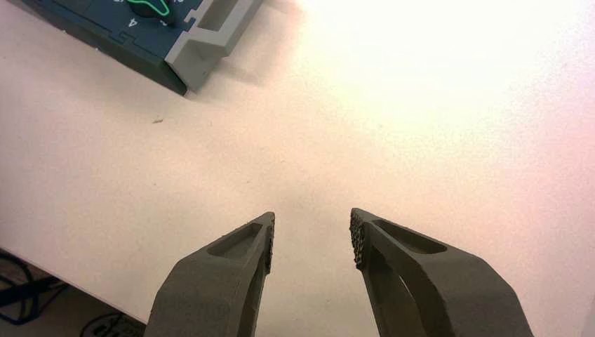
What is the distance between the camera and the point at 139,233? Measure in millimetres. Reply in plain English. The depth of the point at 139,233 is 357 mm.
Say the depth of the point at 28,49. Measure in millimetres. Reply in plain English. Seen from the camera, the point at 28,49 lies at a depth of 390 mm.
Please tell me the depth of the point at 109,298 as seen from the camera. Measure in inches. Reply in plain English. Looking through the camera, the point at 109,298 is about 13.7 in away.
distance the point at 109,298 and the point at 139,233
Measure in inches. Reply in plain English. Between the point at 109,298 and the point at 139,233, the distance is 3.2 in.
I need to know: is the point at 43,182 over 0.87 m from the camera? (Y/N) N.
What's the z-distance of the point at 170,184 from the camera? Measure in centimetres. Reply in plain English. Relative to the camera, the point at 170,184 sits at a depth of 36.6 cm.
